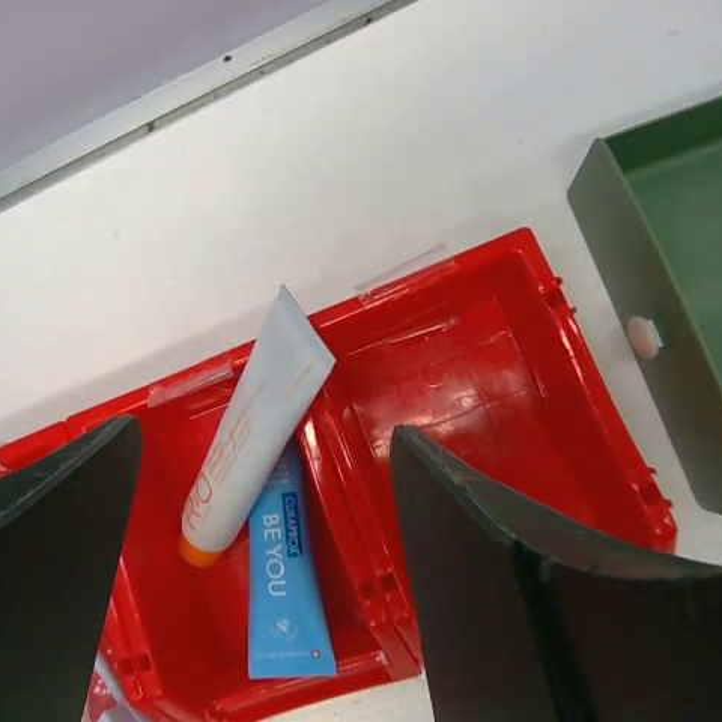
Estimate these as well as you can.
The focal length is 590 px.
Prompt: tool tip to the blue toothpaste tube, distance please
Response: 0.189 m

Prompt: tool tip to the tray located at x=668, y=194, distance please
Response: 0.290 m

